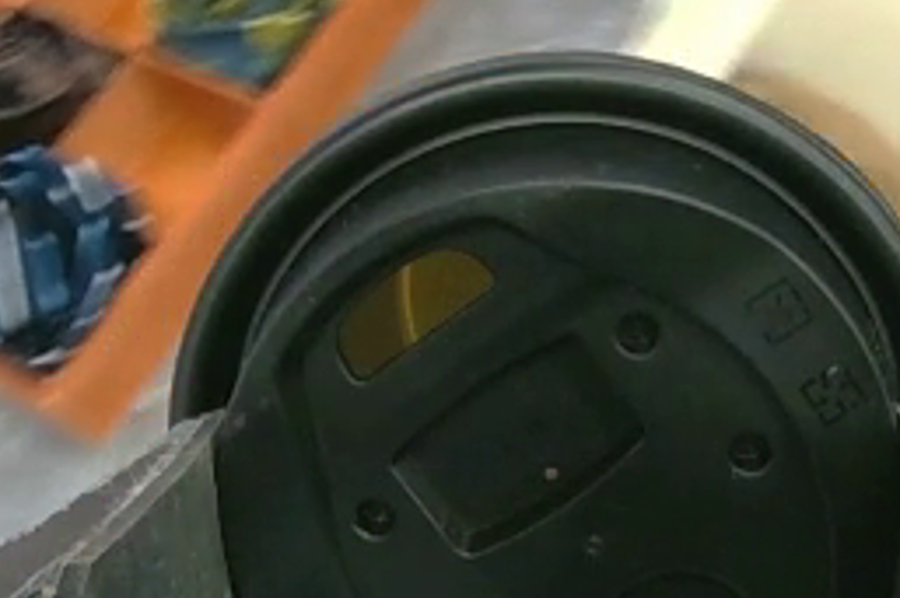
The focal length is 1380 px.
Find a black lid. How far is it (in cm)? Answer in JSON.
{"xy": [569, 431], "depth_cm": 14.2}
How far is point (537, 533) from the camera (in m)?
0.14
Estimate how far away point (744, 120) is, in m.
0.14
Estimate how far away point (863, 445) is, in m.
0.14
